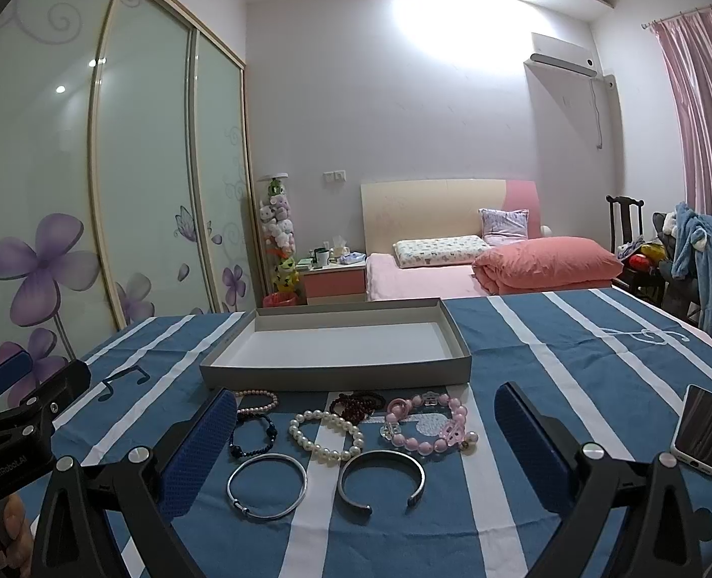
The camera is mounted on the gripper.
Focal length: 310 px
In camera coordinates, the grey shallow box located at (337, 368) has a depth of 32.5 centimetres.
The vector from the dark open cuff located at (381, 480) to the grey shallow box located at (337, 368) has a length of 13.6 centimetres.
The distance between the camera and the surface at (210, 85) comes out to 157.8 centimetres.
The estimated distance from the surface at (408, 531) to the surface at (256, 217) is 253.6 centimetres.
The Euclidean distance from the surface at (126, 234) to the surface at (532, 167) measures 285.1 centimetres.
